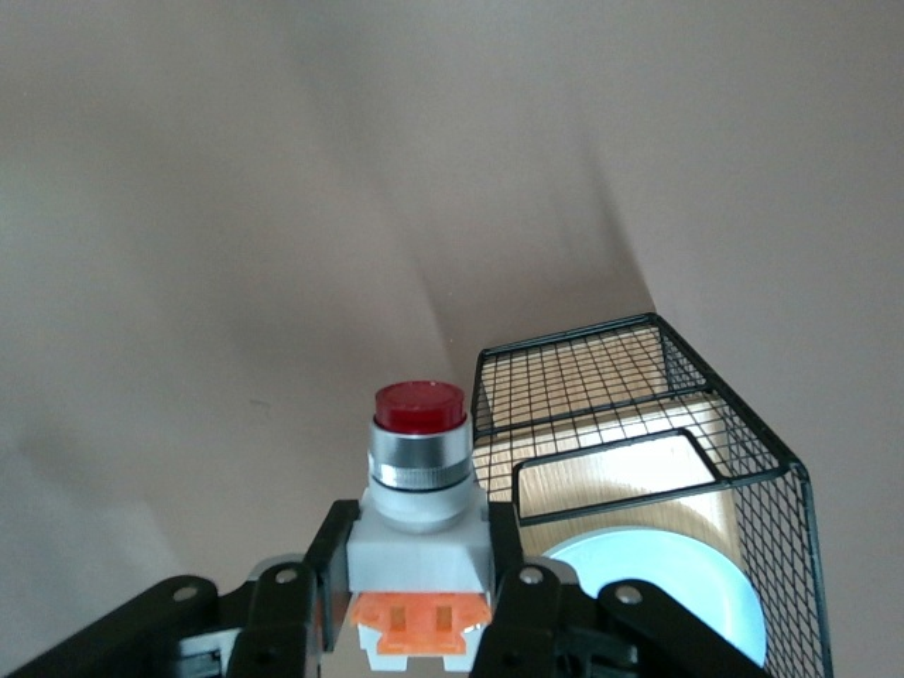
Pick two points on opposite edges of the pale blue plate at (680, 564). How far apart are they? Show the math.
Real size ≈ 13.2 cm
Opposite edges: (571, 538), (763, 617)
Apparent size = sqrt((763 - 571)^2 + (617 - 538)^2) = 208 px
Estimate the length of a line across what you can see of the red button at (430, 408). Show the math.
Real size ≈ 2.2 cm
Opposite edges: (376, 408), (464, 408)
Apparent size = 464 - 376 = 88 px
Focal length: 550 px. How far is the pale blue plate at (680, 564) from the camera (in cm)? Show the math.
Distance = focal length * real size / apparent size = 550 * 13.2 / 208 = 34.9 cm
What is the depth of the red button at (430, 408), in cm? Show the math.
Distance = focal length * real size / apparent size = 550 * 2.2 / 88 = 13.8 cm
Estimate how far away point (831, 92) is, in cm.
40.2
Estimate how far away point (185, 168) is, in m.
0.466
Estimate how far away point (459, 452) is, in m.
0.138
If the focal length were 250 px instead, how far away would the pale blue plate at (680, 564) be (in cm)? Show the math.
Distance = focal length * real size / apparent size = 250 * 13.2 / 208 = 15.9 cm
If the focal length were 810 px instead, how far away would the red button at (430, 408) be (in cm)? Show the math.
Distance = focal length * real size / apparent size = 810 * 2.2 / 88 = 20.3 cm
